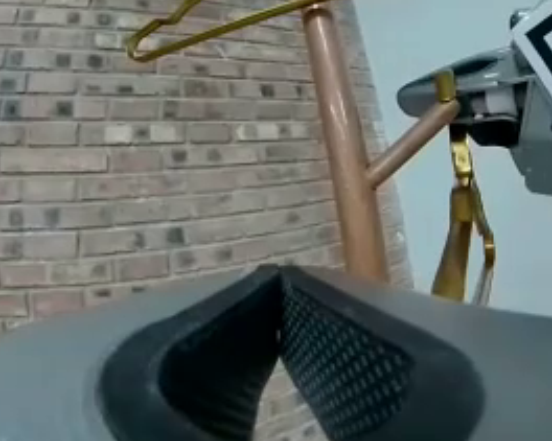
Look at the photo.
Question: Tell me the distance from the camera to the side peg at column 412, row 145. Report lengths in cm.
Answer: Approx. 21.9 centimeters.

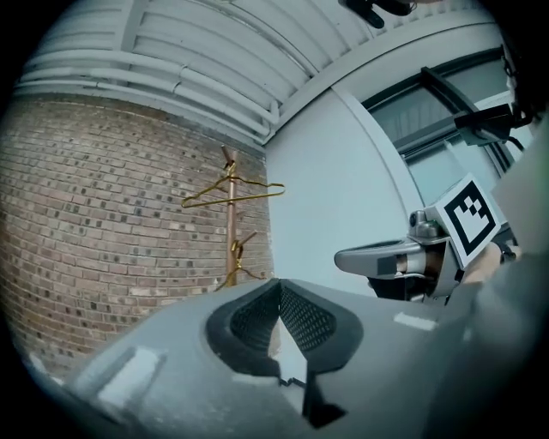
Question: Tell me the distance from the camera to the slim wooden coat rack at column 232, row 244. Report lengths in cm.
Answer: Approx. 38.7 centimeters.

